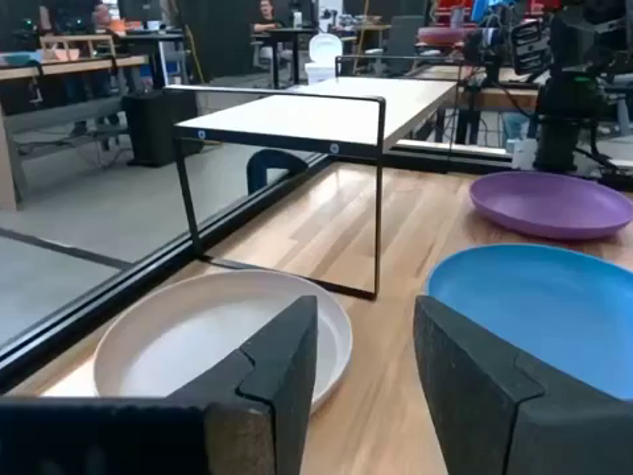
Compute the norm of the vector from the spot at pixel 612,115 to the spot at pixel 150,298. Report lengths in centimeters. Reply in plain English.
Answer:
Measured in 3D, the distance from the spot at pixel 612,115 to the spot at pixel 150,298 is 67.4 cm.
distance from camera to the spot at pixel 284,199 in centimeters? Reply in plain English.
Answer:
In this image, the depth of the spot at pixel 284,199 is roughly 61.9 cm.
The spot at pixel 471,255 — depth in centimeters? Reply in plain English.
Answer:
In camera coordinates, the spot at pixel 471,255 has a depth of 40.5 cm.
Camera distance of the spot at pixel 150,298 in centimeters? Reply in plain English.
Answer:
The spot at pixel 150,298 has a depth from the camera of 36.9 cm.
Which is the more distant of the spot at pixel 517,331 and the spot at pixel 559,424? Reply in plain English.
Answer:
Measured from the camera, the farther of the spot at pixel 517,331 and the spot at pixel 559,424 is the spot at pixel 517,331.
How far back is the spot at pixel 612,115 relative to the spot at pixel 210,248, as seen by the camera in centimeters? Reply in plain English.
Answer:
The depth of the spot at pixel 612,115 minus the depth of the spot at pixel 210,248 comes out to 12.5 cm.
